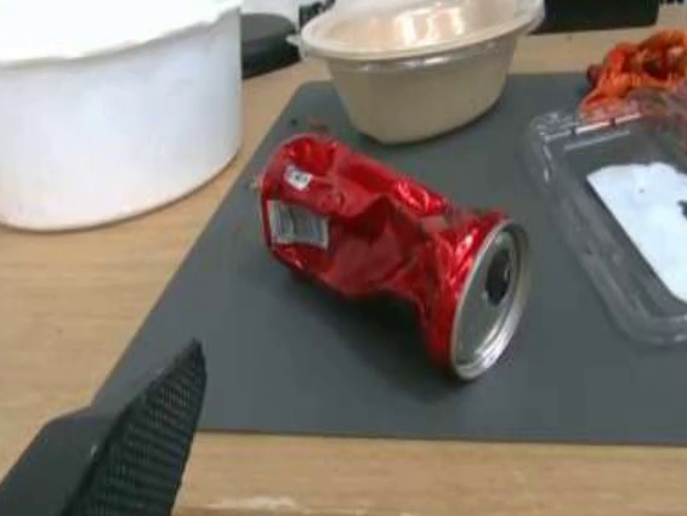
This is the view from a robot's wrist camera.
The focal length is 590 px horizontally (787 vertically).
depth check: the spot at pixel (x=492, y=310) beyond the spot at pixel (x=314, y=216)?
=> nope
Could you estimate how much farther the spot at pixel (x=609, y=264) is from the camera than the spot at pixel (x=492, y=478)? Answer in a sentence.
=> Measured from the camera, the spot at pixel (x=609, y=264) sits behind the spot at pixel (x=492, y=478) by 0.085 m.
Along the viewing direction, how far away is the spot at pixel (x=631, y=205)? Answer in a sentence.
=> Seen from the camera, the spot at pixel (x=631, y=205) lies at a depth of 0.324 m.
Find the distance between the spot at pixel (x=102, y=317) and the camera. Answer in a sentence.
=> Relative to the camera, the spot at pixel (x=102, y=317) sits at a depth of 0.316 m.
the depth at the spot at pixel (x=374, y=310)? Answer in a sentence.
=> The spot at pixel (x=374, y=310) is at a depth of 0.283 m.
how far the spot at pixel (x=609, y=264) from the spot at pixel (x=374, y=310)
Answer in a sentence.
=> The 3D distance between the spot at pixel (x=609, y=264) and the spot at pixel (x=374, y=310) comes to 0.118 m.
